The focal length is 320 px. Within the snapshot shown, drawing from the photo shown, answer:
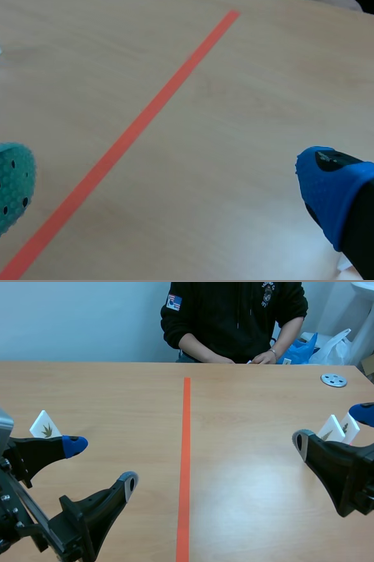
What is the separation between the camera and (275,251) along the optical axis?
1.045 feet

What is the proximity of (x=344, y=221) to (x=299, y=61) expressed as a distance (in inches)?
17.77

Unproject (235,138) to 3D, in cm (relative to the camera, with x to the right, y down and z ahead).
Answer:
(6.2, -0.2, 41.2)

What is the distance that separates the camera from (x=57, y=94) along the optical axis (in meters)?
0.477

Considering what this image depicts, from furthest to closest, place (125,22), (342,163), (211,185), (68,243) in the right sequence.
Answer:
(125,22) > (211,185) > (68,243) > (342,163)

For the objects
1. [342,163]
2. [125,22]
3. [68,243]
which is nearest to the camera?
[342,163]

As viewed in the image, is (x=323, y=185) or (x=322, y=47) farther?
(x=322, y=47)

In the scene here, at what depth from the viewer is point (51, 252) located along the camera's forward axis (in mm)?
330

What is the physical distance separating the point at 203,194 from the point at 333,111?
0.710ft

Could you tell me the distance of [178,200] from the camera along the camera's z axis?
362 millimetres

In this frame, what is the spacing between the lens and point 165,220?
34.7 cm

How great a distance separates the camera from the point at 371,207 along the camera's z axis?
0.259ft

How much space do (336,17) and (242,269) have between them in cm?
47.8

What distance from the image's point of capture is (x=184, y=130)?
424 mm

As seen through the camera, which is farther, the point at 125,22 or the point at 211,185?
the point at 125,22

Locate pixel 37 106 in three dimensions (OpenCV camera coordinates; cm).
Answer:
(-21.2, -4.6, 46.3)

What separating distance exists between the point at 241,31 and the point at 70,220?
1.334ft

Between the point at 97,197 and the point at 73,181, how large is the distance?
1.52 inches

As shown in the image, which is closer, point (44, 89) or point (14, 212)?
point (14, 212)

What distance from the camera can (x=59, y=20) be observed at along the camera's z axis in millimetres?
600

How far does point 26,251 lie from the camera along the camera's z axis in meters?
0.332

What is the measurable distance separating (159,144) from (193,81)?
0.125 meters

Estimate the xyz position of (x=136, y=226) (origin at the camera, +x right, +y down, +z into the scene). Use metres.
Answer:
(-0.054, 0.094, 0.344)
